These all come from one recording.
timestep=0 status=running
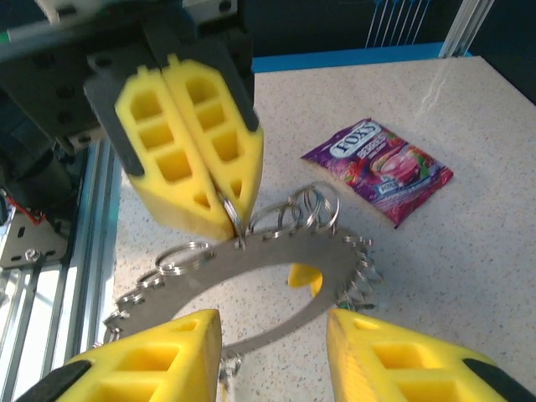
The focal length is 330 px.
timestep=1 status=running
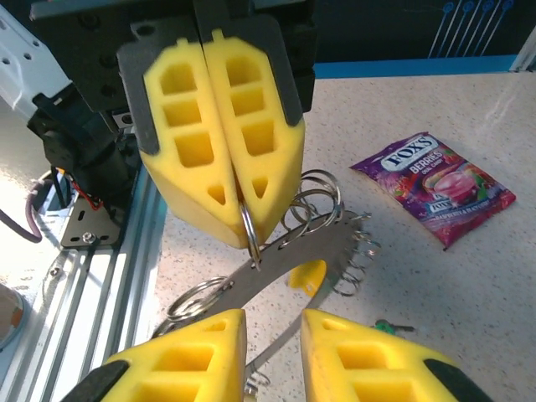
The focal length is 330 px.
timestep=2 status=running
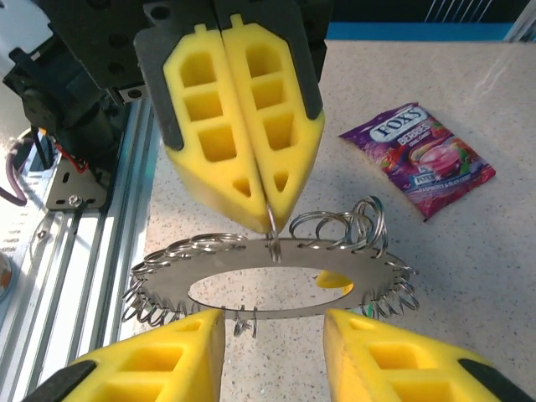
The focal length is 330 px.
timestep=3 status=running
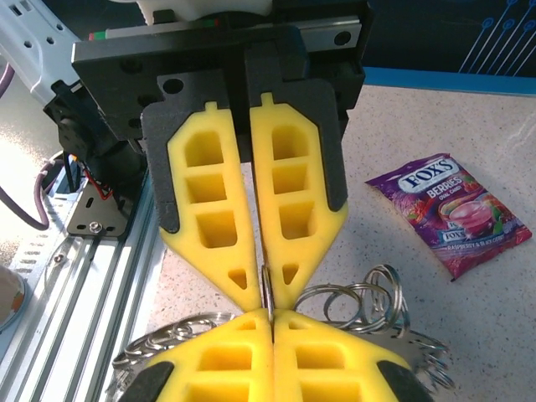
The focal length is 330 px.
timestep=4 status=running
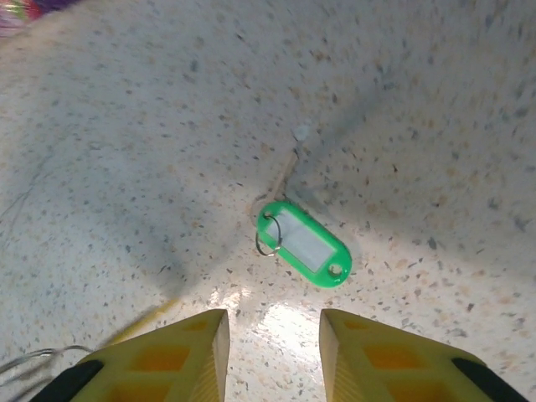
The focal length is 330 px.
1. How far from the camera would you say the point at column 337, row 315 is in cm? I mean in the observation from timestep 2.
About 8.4 cm.
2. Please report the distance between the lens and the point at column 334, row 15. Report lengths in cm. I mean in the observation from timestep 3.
About 11.4 cm.
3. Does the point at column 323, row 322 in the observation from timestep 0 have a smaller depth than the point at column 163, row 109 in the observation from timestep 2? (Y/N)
N.
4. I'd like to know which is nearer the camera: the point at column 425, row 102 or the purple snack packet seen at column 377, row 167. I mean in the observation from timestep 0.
The purple snack packet seen at column 377, row 167.
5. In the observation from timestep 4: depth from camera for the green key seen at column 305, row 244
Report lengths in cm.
About 14.9 cm.
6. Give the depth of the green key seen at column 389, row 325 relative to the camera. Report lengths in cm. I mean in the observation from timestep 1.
About 33.4 cm.
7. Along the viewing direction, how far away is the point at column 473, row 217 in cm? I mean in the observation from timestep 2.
About 41.2 cm.
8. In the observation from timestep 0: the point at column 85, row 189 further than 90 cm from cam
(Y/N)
N.
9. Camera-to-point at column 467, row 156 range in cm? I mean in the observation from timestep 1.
About 48.3 cm.
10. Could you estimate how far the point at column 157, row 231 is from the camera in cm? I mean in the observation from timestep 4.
About 17.7 cm.
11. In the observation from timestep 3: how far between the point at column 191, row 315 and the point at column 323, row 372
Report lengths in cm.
About 30.8 cm.
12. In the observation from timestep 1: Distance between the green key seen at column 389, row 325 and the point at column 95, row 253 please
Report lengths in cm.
About 34.1 cm.
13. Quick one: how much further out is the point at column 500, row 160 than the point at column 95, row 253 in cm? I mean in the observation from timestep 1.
About 8.9 cm.
